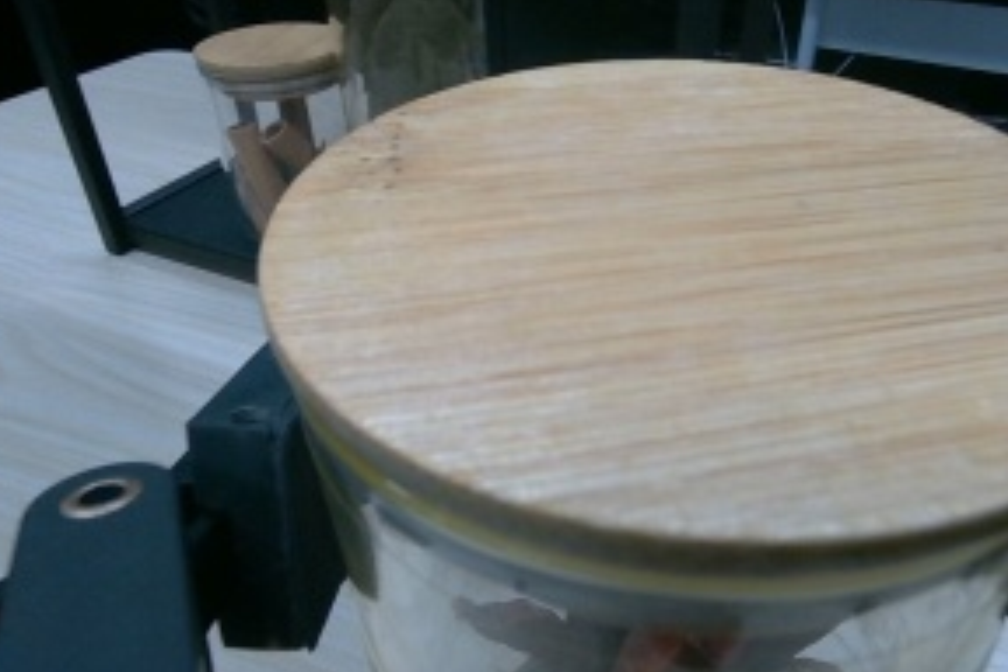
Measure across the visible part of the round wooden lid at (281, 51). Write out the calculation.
Real size ≈ 6.0 cm
Edge pixels: (198, 61), (341, 45)
Size in the image = sqrt((341 - 198)^2 + (61 - 45)^2) = 144 px
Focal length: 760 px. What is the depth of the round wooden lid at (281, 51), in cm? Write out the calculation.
Distance from the camera = focal length * real size / size in the image = 760 * 6.0 / 144 = 31.7 cm
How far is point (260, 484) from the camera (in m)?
0.075
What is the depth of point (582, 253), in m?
0.067
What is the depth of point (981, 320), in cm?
6.1
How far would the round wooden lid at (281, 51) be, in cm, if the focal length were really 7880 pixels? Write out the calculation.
Distance from the camera = focal length * real size / size in the image = 7880 * 6.0 / 144 = 328.3 cm
